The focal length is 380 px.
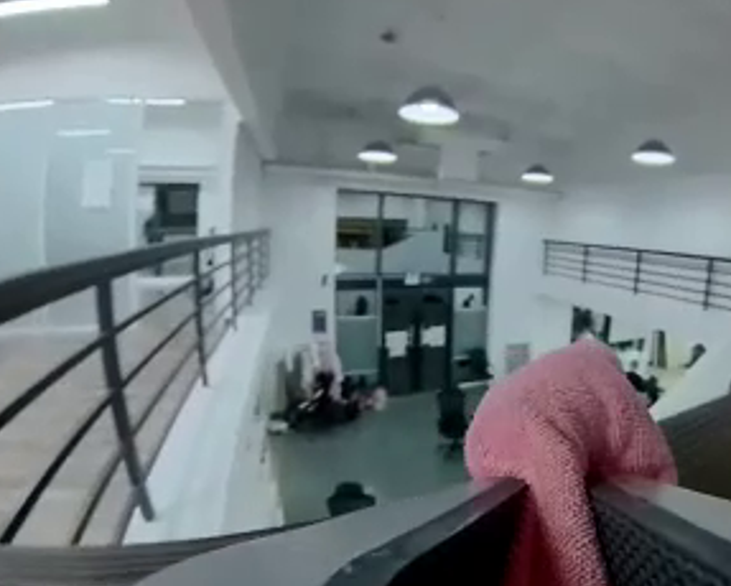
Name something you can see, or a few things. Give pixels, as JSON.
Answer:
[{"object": "cloth", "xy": [566, 434]}]

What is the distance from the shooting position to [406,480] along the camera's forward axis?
19.176 ft

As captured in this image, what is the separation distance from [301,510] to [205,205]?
203.99 inches

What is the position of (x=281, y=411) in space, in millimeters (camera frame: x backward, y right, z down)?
(-7811, -1680, 2220)

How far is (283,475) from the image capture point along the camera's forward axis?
20.772ft

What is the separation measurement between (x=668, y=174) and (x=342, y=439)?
24.629ft

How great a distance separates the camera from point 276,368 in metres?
7.796

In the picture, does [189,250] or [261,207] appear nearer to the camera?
[189,250]

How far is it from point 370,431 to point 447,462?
1790 millimetres

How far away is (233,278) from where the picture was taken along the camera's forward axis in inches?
150.14

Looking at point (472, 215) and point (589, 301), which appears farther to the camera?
point (472, 215)

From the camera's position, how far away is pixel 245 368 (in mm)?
2937

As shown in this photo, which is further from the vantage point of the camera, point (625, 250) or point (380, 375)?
point (380, 375)

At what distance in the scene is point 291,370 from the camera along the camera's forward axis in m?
7.788

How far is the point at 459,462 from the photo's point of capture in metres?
6.106

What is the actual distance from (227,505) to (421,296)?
728.7 cm

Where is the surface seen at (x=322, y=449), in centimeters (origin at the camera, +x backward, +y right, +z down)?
(-702.2, -88.0, 272.3)

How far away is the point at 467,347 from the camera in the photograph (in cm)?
892.8
